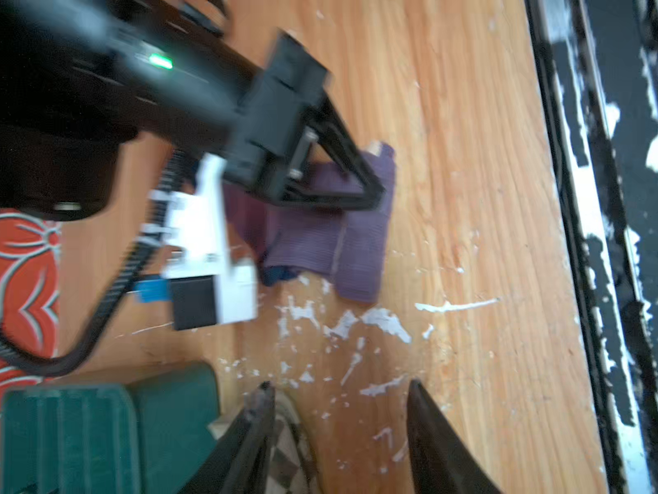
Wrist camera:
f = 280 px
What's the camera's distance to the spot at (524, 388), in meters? 0.163 m
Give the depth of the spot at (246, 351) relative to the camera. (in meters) 0.273 m
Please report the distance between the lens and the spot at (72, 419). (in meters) 0.316 m
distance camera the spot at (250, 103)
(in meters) 0.117 m
